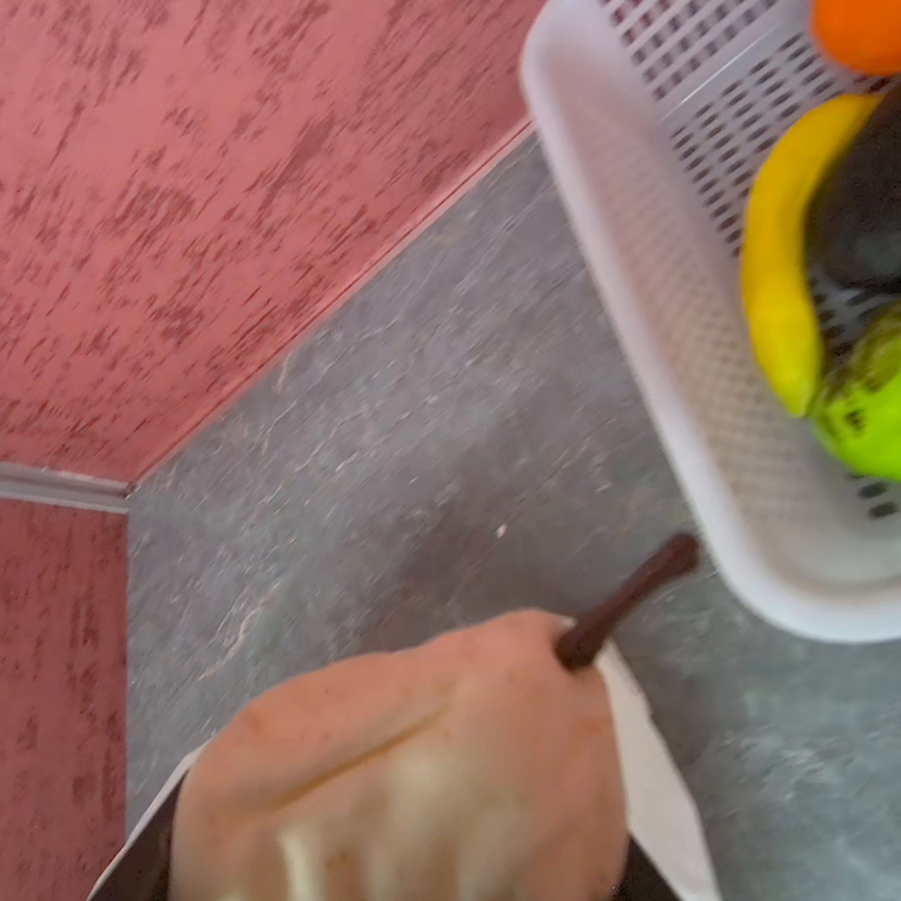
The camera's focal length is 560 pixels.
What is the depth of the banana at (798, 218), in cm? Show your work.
Real size: about 13.5 cm
Edges: (766, 376), (823, 103)
Size in the image = sqrt((823 - 766)^2 + (376 - 103)^2) = 279 px
Depth = focal length * real size / size in the image = 560 * 13.5 / 279 = 27.1 cm
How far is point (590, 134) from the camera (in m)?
0.317
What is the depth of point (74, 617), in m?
0.863
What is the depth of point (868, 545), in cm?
25.6
